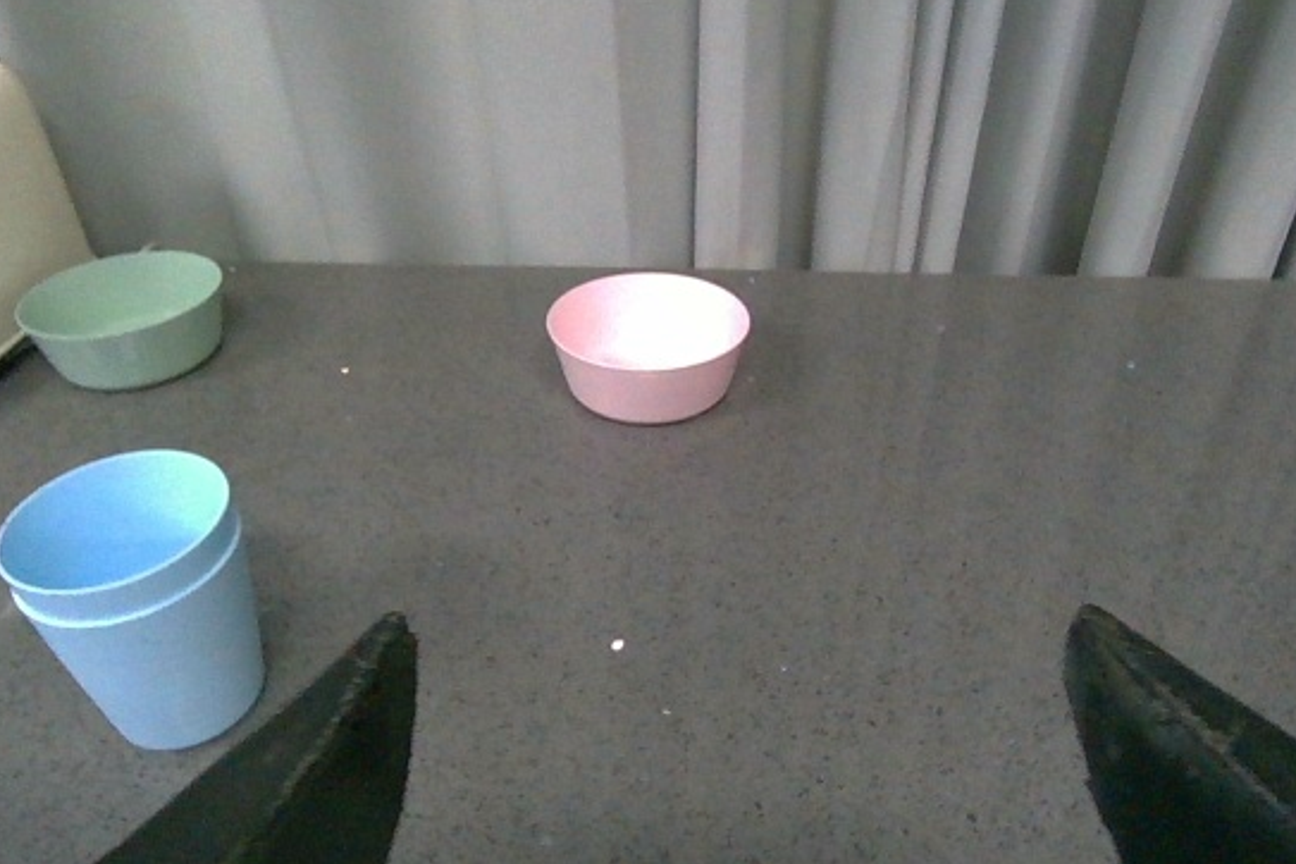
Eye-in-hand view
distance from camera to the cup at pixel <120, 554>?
~37 cm.

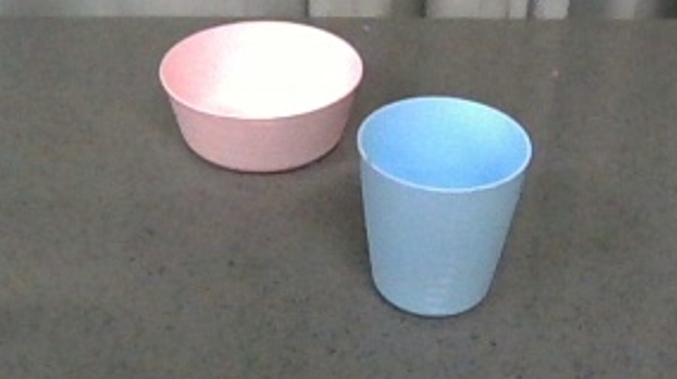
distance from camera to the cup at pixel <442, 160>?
~46 cm.

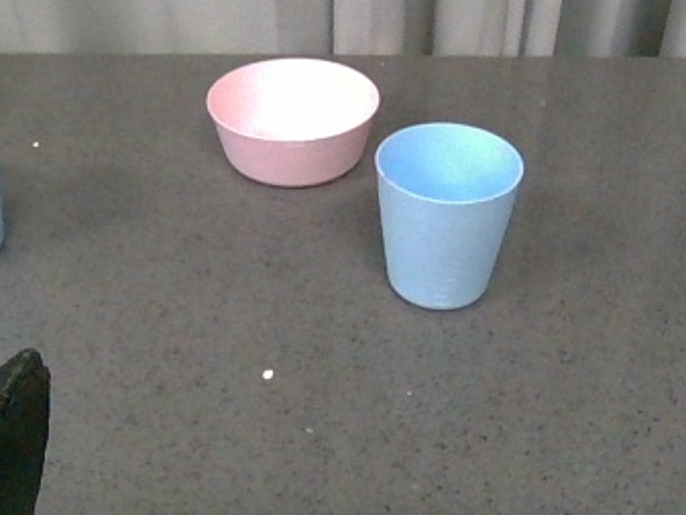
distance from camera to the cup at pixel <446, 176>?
~46 cm.

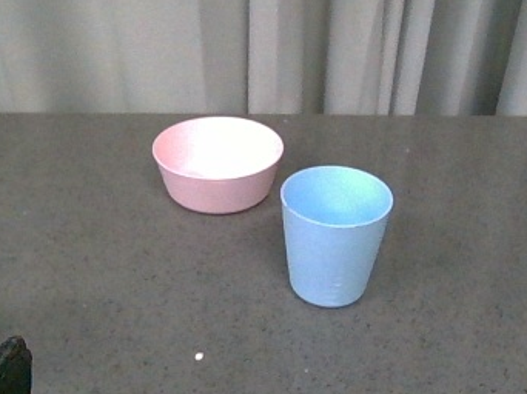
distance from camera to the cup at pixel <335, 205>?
~46 cm.

